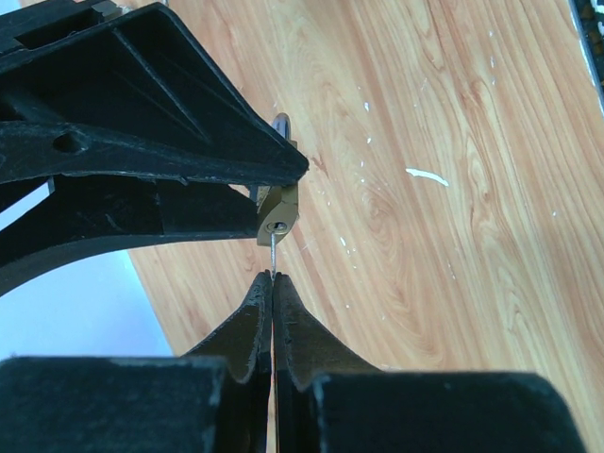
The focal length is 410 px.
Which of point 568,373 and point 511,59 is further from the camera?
point 568,373

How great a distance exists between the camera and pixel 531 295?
0.960 feet

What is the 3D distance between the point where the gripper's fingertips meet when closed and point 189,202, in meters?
0.055

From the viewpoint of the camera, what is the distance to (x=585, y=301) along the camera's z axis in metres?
0.271

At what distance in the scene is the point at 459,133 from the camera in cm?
28.7

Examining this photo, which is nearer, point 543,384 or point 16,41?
point 543,384

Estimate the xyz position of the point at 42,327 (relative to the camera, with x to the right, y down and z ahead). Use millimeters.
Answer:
(-419, 164, 630)

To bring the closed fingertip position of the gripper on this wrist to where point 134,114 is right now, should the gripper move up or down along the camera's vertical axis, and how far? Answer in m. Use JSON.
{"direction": "up", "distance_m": 0.056}

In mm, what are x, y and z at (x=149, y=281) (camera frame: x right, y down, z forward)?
(-271, 98, 708)

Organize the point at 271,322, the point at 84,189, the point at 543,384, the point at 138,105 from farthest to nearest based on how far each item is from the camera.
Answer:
the point at 84,189 → the point at 138,105 → the point at 271,322 → the point at 543,384

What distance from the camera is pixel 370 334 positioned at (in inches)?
15.95

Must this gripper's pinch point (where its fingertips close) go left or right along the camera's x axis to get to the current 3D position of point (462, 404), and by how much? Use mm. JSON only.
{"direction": "right", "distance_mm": 23}

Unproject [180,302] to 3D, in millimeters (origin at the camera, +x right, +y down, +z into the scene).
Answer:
(-199, 124, 656)

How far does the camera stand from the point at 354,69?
1.052ft

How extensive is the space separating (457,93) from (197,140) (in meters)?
0.207

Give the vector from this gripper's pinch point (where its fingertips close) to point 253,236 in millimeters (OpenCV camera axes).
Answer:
(-12, -15, 32)

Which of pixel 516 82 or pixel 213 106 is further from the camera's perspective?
pixel 516 82

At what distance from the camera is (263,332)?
0.089m

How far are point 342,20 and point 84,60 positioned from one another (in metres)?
0.237

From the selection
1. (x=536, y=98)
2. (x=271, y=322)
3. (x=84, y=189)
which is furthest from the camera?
(x=536, y=98)

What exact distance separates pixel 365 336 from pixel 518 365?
0.138 metres

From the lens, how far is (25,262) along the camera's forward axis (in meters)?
0.144

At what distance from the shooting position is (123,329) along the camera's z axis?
0.716 meters

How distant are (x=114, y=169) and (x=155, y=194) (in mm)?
49

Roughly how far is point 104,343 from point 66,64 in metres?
0.683

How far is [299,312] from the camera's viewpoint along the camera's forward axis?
10.2cm

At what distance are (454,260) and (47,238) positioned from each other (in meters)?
0.275
